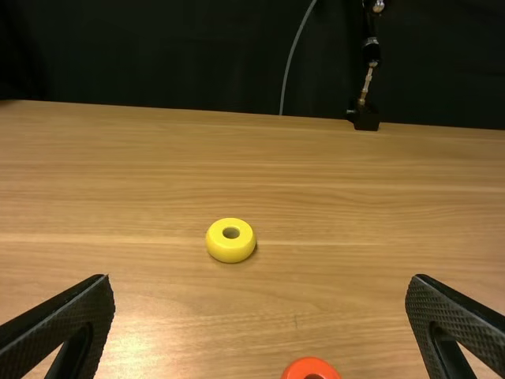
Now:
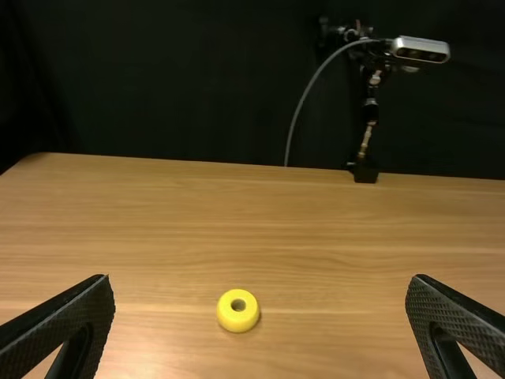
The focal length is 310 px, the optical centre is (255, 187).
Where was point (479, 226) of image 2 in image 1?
[488, 168]
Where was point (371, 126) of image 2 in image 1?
[372, 68]
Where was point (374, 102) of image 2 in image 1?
[375, 41]
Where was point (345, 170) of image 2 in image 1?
[344, 120]
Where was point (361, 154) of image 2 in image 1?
[361, 101]
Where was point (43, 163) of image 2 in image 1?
[12, 109]
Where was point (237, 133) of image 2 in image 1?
[227, 81]
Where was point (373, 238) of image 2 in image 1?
[378, 177]
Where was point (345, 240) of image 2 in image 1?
[347, 179]
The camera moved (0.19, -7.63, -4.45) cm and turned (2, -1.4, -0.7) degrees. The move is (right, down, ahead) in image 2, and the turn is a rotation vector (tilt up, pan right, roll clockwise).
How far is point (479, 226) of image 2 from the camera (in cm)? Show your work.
Same point in image 1: (488, 168)
Lens distortion: small
With the camera's turn undone = (488, 168) rotated by (-2, 1.4, 0.7) degrees = (500, 182)
Parallax in y = 182 − 226 = -44 px
Pixels from centre = 182 − 187 = -5 px
Depth = (focal length × move down − pixels from centre × move ahead) / parallax = (310 × (-7.63) − (-5) × (-4.45)) / (-44) = (-2365.3 − 22.25) / (-44) = -2387.55 / (-44) = 54.3 cm
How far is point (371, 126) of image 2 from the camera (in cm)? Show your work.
Same point in image 1: (372, 68)
Lens distortion: small
With the camera's turn undone = (372, 68) rotated by (-2, 1.4, 0.7) degrees = (381, 81)
Parallax in y = 81 − 126 = -45 px
Pixels from centre = 81 − 187 = -106 px
Depth = (focal length × move down − pixels from centre × move ahead) / parallax = (310 × (-7.63) − (-106) × (-4.45)) / (-45) = (-2365.3 − 471.7) / (-45) = -2837 / (-45) = 63.0 cm
